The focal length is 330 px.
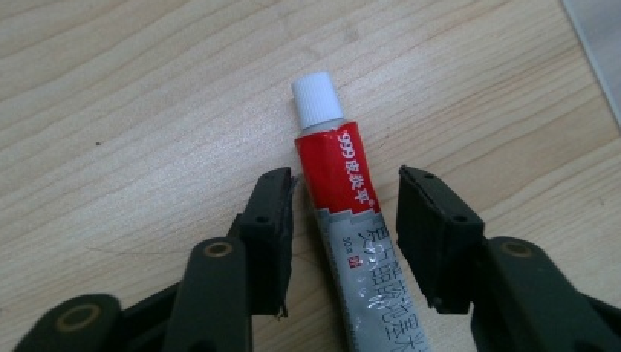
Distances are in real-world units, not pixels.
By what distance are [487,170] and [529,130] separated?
0.91 inches

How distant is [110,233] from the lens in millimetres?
118

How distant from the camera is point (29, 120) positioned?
0.383ft

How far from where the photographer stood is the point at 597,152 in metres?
0.128

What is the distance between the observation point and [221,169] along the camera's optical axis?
4.74 inches

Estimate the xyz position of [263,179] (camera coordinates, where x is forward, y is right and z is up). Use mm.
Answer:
(89, -12, -1)

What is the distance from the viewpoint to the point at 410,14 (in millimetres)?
125

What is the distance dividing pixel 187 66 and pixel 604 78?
0.160m

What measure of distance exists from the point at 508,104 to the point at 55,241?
0.174 metres

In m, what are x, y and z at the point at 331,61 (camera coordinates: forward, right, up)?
(0.123, 0.008, 0.042)

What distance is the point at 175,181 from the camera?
119 mm

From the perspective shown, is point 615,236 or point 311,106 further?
point 615,236

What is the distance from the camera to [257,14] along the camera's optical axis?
0.122 m

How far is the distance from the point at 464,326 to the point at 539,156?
71 mm

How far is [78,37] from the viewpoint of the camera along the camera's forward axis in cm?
11.8

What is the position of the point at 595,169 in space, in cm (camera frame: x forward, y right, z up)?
(12.8, 11.1, 0.3)

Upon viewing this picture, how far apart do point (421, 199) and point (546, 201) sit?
80mm

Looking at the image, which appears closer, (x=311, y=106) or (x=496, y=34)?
(x=311, y=106)

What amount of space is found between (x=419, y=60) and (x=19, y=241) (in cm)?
15.9

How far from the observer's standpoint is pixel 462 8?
127 mm
